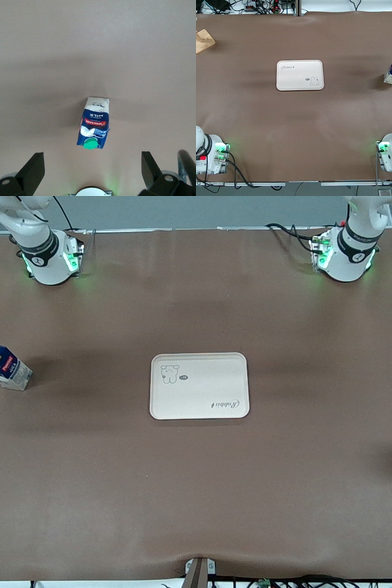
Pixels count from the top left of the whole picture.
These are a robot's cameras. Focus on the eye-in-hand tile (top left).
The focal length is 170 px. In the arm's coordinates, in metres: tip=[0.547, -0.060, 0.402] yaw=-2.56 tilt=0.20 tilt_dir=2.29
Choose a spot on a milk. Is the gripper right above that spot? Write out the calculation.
Milk: at (93, 128)
Where the gripper would land: (95, 75)
Error right in the image ≈ -0.006 m
Error up in the image ≈ -0.089 m
Image right, in the arm's axes = (cos(yaw), sin(yaw)) = (cos(-2.56), sin(-2.56)) = (-0.836, -0.549)
Image up, in the arm's axes = (-sin(yaw), cos(yaw)) = (0.549, -0.836)
Move = error right × image right + error up × image up = -0.006 × (-0.836, -0.549) + (-0.089) × (0.549, -0.836) = (-0.044, 0.078) m
Goal = tip + move = (0.547, -0.060) + (-0.044, 0.078) = (0.503, 0.018) m
Length of the move = √((-0.044)² + 0.078²) = 0.090 m
Lined up (within 0.02 m)? 0.090 ≥ 0.02, so no
